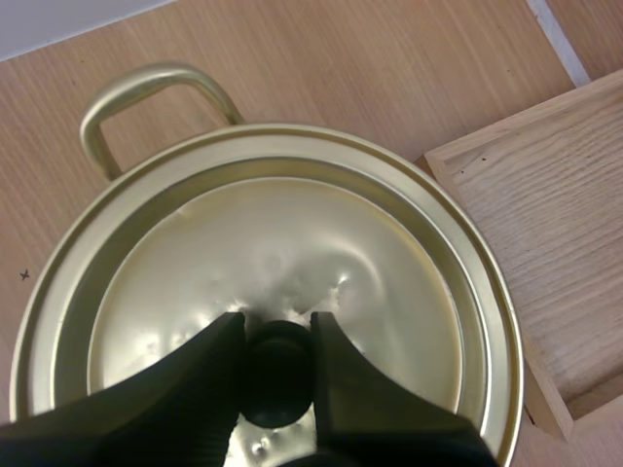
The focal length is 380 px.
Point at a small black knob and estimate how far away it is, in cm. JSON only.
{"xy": [276, 382], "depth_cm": 11.4}
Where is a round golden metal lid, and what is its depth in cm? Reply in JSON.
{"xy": [292, 233], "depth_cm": 14.0}
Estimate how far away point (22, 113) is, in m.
0.204
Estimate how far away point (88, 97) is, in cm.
20.9
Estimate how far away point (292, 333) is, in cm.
12.3
